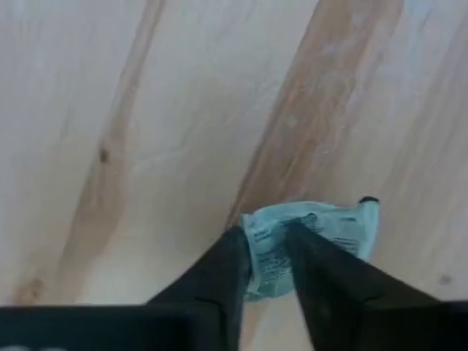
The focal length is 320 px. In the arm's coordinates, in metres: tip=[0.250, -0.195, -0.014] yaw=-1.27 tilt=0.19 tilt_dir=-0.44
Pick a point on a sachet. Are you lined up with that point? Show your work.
Sachet: at (273, 252)
Going straight down, the gripper lands at: (263, 233)
Error right in the image ~ 0.001 m
Error up in the image ~ 0.000 m
Image right, in the arm's axes = (cos(yaw), sin(yaw)) = (cos(-1.27), sin(-1.27)) = (0.296, -0.955)
Image up, in the arm's axes = (-sin(yaw), cos(yaw)) = (0.955, 0.296)
Move = error right * image right + error up * image up = 0.001 * (0.296, -0.955) + 0.000 * (0.955, 0.296) = (0.000, -0.001) m
Goal = tip + move = (0.250, -0.195) + (0.000, -0.001) = (0.250, -0.196) m
Distance to move = sqrt(0.000**2 + (-0.001)**2) = 0.001 m
Lined up (within 0.02 m)? 0.001 < 0.02, so yes
